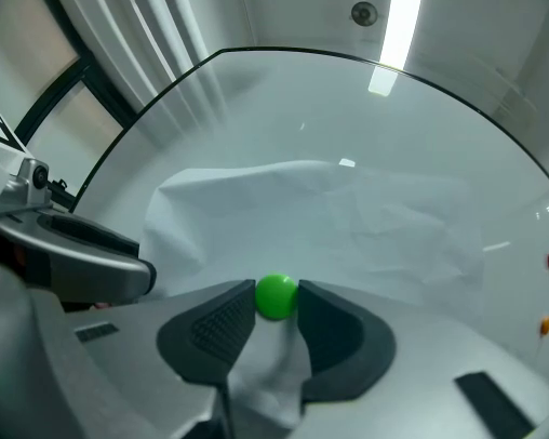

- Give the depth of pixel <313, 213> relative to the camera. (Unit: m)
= 0.121
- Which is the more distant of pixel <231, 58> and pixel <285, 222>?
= pixel <231, 58>
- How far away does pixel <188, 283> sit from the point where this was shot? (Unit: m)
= 0.114
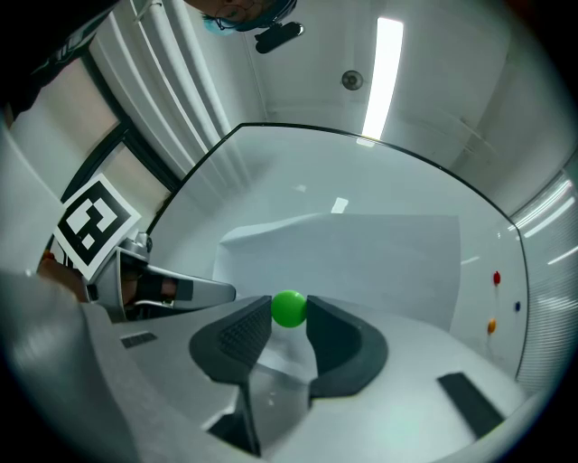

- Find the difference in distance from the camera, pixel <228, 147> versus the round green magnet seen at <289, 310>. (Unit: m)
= 0.211
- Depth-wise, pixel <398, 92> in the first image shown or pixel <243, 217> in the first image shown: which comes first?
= pixel <243, 217> in the first image shown
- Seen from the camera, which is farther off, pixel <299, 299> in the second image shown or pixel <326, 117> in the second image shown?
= pixel <326, 117> in the second image shown
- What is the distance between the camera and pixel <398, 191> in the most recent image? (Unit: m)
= 0.209
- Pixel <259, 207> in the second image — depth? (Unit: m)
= 0.219
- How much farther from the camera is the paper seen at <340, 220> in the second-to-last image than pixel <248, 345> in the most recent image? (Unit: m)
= 0.050
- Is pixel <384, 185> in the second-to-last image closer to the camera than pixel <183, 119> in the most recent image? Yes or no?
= Yes
